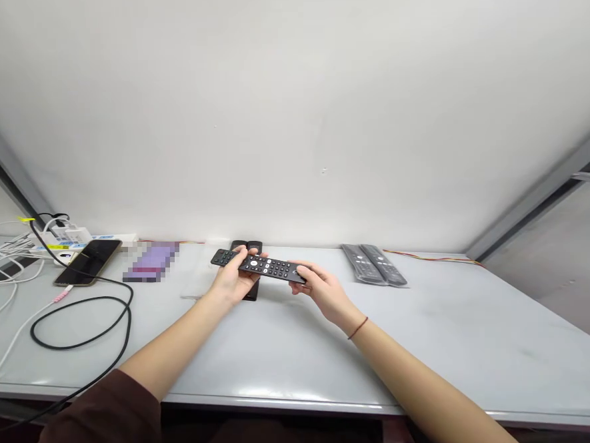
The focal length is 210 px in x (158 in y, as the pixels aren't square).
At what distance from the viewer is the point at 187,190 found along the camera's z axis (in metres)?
0.507

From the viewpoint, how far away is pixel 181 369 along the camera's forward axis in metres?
0.235

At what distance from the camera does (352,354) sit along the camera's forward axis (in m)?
0.325

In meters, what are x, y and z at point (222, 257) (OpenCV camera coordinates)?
(-0.132, 0.087, 0.358)

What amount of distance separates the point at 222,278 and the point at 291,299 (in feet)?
0.555

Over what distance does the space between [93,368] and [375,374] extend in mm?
376

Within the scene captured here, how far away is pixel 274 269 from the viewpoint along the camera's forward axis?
0.353 meters

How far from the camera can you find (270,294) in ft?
1.369

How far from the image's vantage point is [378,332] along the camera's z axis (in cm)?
30.8

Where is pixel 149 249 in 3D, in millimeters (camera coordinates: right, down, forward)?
(-372, 95, 469)

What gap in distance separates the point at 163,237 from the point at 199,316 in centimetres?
37.3

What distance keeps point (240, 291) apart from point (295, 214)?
1.091 feet

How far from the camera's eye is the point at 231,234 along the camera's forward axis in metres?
0.568

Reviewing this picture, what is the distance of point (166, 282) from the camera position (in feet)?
1.318

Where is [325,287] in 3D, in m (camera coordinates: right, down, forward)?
(0.042, 0.133, 0.337)

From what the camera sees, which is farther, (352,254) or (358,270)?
(352,254)

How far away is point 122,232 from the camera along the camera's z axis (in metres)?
0.491

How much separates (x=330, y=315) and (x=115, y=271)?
17.62 inches

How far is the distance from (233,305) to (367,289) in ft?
0.983
